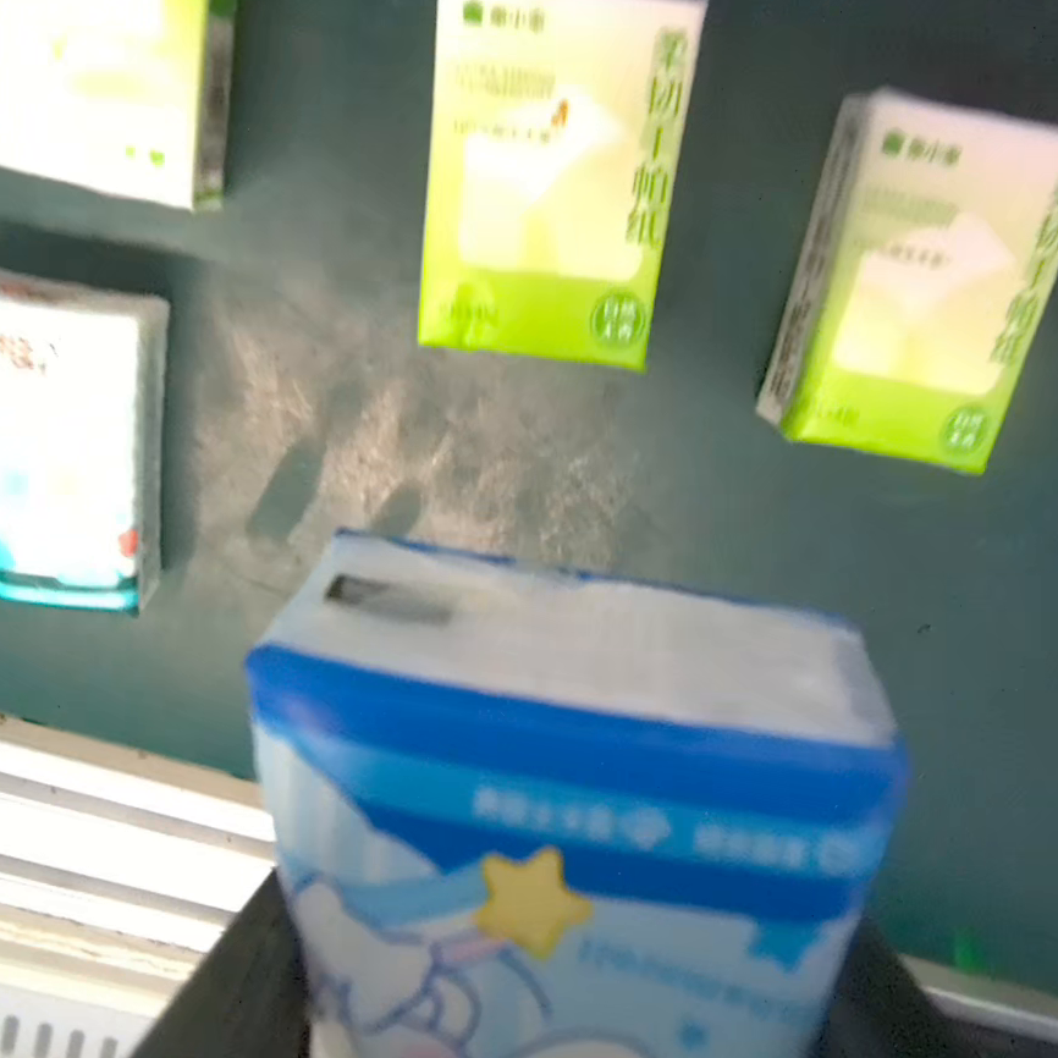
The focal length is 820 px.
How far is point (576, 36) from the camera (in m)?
0.166
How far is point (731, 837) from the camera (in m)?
0.070
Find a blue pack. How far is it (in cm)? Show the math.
Pixel: (563, 718)
Endpoints: (276, 874), (876, 874)
Size in pixels = 876 - 276 = 600 px
True size ≈ 5.4 cm
Depth = focal length · true size / size in pixels = 820 · 5.4 / 600 = 7.4 cm
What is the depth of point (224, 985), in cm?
7.2
